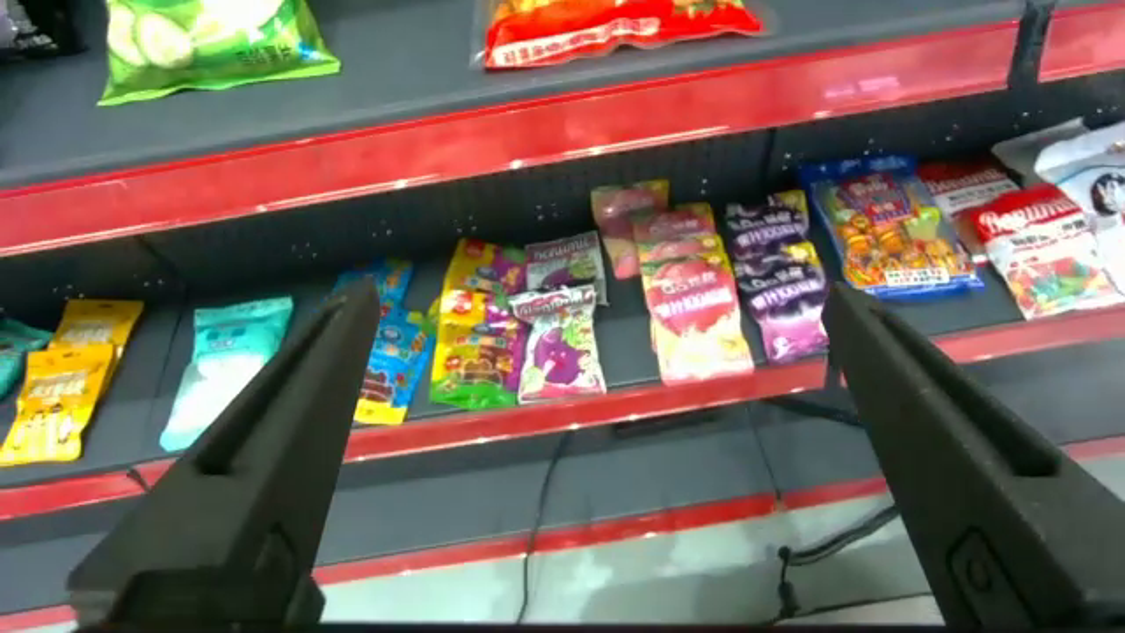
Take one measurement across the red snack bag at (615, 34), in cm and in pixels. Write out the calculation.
Physical span: about 17.6 cm
Endpoints: (487, 34), (762, 34)
Span in pixels = 762 - 487 = 275 px
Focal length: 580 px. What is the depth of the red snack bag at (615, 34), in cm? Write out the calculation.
Depth = focal length * physical span / span in pixels = 580 * 17.6 / 275 = 37.1 cm
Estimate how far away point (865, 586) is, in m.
0.982
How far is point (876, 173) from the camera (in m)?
0.805
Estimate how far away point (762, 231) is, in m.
0.795
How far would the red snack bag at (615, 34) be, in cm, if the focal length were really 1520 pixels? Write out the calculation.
Depth = focal length * physical span / span in pixels = 1520 * 17.6 / 275 = 97.3 cm
